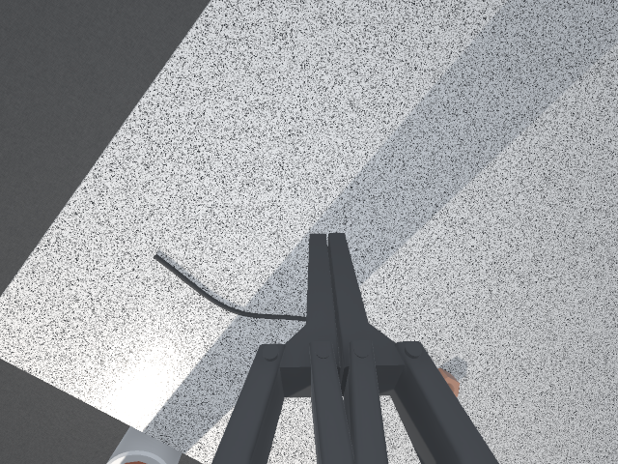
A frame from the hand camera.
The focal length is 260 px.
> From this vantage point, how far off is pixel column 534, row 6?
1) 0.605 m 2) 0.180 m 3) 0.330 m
3
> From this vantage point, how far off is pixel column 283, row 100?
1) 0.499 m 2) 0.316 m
2
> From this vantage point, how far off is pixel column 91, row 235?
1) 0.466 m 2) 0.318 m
2
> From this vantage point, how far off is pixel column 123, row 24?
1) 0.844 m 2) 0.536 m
1
